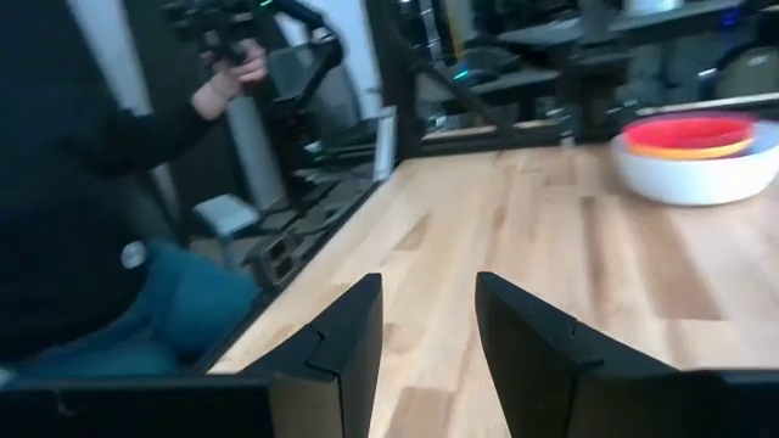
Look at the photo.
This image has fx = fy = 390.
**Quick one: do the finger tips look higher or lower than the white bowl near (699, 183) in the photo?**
lower

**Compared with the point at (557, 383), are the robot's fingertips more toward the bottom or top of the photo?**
top

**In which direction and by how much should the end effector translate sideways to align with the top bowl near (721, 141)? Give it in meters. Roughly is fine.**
right: 0.32

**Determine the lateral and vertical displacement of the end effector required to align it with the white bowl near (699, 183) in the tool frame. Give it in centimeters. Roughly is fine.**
right: 30 / down: 5

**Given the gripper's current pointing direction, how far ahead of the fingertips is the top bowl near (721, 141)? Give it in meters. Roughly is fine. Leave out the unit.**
0.31

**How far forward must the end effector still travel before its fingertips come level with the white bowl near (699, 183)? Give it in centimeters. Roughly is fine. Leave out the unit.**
30

